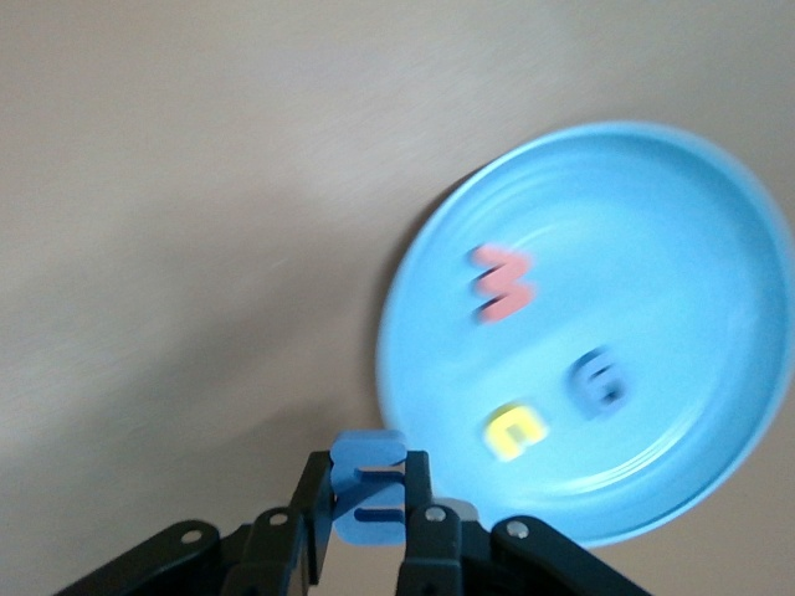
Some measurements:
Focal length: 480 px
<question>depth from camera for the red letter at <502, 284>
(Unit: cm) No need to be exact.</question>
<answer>The depth is 22 cm.</answer>
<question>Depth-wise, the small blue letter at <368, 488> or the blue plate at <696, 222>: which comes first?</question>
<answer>Closer: the small blue letter</answer>
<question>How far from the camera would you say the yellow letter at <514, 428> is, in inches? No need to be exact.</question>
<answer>Close to 9 in.</answer>
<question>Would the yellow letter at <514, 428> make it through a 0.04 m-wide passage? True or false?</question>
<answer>True.</answer>
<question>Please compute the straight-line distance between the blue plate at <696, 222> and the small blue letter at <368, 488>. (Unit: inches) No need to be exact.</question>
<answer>Best guess: 8 in.</answer>
